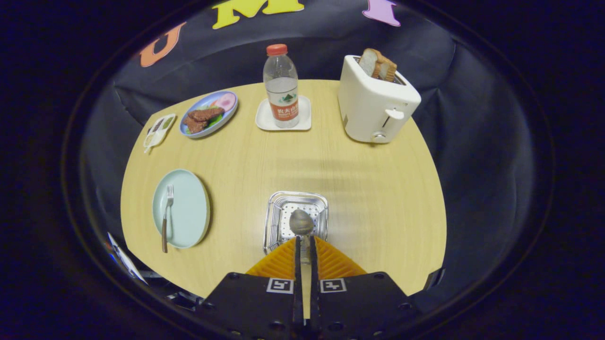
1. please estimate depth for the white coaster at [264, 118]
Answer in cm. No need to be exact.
37 centimetres
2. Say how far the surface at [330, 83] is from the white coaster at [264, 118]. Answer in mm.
280 millimetres
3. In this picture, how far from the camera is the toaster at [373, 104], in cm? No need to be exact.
21 centimetres
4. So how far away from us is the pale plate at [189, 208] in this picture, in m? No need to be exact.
0.26 metres
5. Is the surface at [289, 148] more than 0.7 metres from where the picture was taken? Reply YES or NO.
NO
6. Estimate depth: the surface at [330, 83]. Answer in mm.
437 millimetres
